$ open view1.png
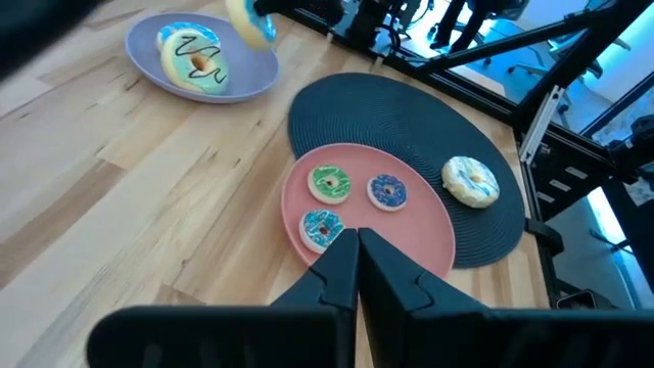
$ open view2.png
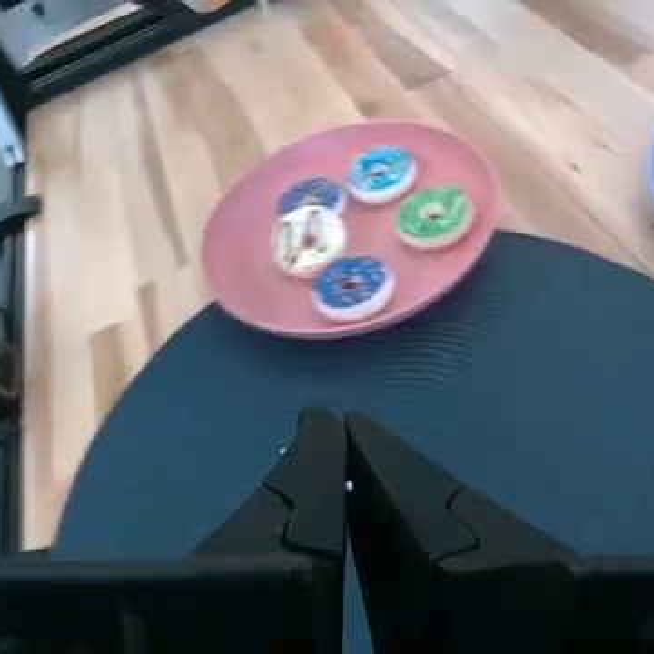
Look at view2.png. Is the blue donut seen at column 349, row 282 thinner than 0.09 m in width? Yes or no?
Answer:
Yes
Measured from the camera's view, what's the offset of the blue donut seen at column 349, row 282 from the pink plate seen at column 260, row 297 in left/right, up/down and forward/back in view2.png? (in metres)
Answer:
right: 0.055, up: 0.008, back: 0.024
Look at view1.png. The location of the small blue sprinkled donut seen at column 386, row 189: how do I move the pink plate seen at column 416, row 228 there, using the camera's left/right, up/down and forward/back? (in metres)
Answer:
left: 0.033, up: 0.046, forward: 0.010
